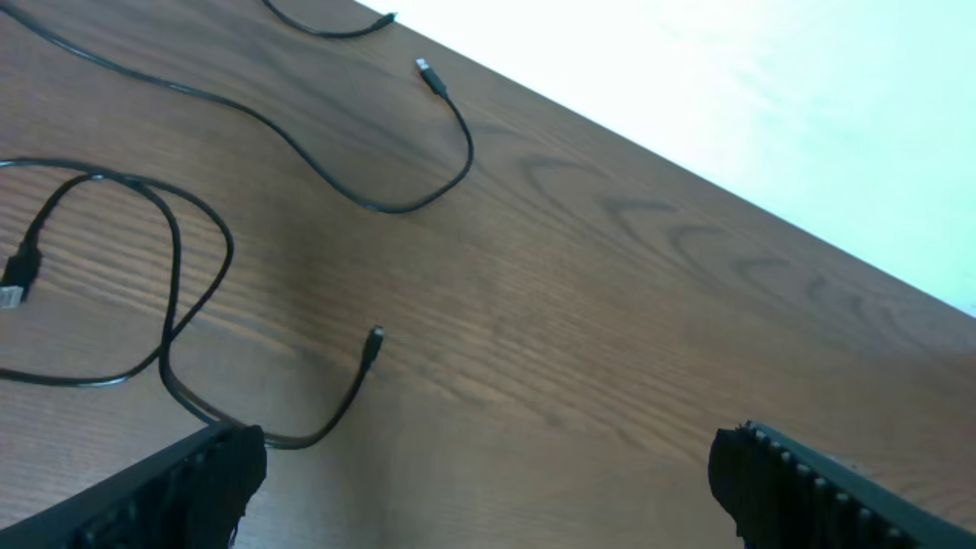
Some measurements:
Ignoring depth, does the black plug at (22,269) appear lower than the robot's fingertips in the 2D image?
no

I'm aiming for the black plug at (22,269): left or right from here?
left

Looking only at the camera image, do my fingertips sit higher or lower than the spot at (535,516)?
higher

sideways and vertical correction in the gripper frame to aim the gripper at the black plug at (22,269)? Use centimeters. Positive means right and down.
[-31.1, 6.7]

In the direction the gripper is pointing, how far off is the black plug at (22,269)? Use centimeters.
22.2

